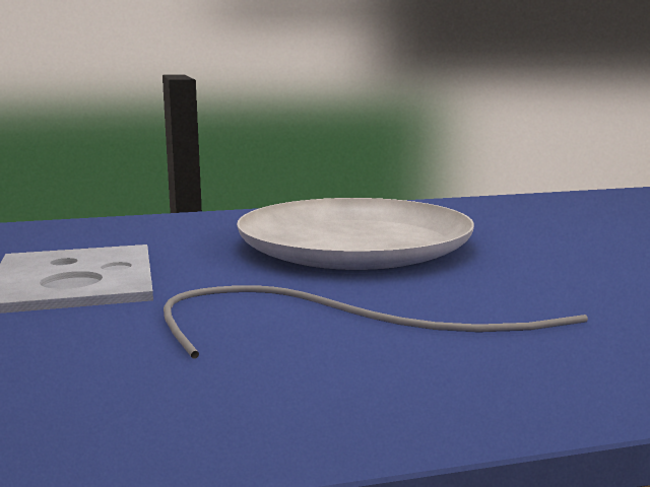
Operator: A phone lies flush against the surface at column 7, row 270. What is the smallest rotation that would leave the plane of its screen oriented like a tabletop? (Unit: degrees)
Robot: Approximately 0 deg
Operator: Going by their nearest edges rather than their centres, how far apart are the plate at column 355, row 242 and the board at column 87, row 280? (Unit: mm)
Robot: Approximately 94 millimeters
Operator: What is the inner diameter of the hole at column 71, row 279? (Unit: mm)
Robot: Approximately 54 millimeters
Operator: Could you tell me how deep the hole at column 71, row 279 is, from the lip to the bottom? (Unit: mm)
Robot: Approximately 6 millimeters
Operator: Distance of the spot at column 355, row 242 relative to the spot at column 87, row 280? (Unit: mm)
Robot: Approximately 280 millimeters
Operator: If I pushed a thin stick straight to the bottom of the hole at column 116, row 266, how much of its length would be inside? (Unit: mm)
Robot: Approximately 3 millimeters
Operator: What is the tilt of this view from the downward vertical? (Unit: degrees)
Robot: Approximately 75 deg
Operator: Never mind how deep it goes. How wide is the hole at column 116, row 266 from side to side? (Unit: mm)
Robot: Approximately 29 millimeters
